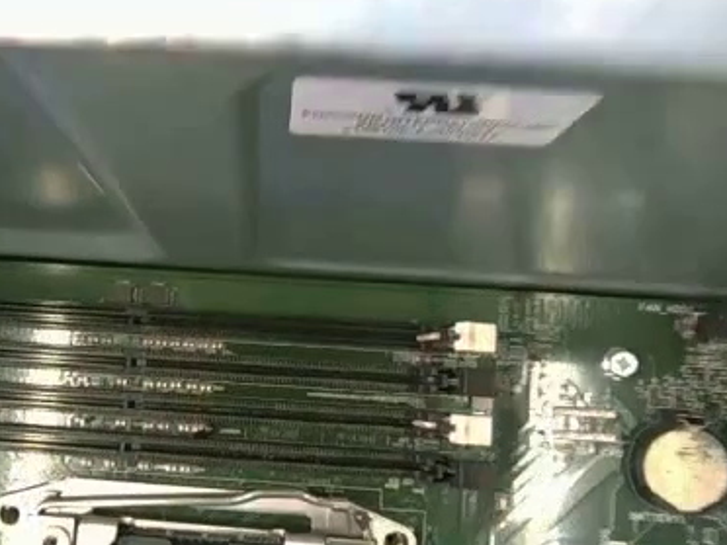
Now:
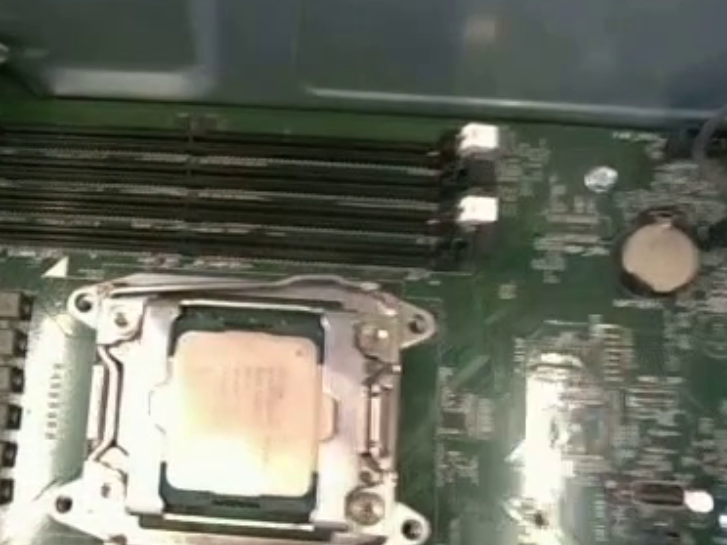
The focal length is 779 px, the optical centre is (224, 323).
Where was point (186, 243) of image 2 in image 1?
[128, 438]
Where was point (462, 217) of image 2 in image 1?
[451, 437]
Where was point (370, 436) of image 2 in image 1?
out of view
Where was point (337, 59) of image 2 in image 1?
[303, 248]
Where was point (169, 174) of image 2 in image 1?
[106, 360]
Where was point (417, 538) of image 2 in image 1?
out of view
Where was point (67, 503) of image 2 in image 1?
out of view
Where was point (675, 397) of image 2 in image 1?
out of view
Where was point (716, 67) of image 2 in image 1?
out of view
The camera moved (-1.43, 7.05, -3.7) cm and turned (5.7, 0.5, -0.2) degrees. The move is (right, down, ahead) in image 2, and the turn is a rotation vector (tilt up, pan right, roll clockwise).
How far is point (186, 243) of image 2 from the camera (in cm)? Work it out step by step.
Same point in image 1: (128, 438)
Lens distortion: small
Without the rotation = (128, 438) rotated by (-5.7, -0.5, 0.2) degrees = (119, 518)
Disparity in y = 518 - 243 = 275 px
Pixels from centre = 518 - 323 = 195 px
Depth = (focal length * move down - pixels from centre * move ahead) / disparity = (779 * 7.05 - 195 * (-3.7)) / 275 = (5491.95 - (-721.5)) / 275 = 6213.45 / 275 = 22.6 cm
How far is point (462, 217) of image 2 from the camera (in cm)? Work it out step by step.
Same point in image 1: (451, 437)
Lens distortion: small
Without the rotation = (451, 437) rotated by (-5.7, -0.5, 0.2) degrees = (448, 518)
Disparity in y = 518 - 217 = 301 px
Pixels from centre = 518 - 323 = 195 px
Depth = (focal length * move down - pixels from centre * move ahead) / disparity = (779 * 7.05 - 195 * (-3.7)) / 301 = (5491.95 - (-721.5)) / 301 = 6213.45 / 301 = 20.6 cm
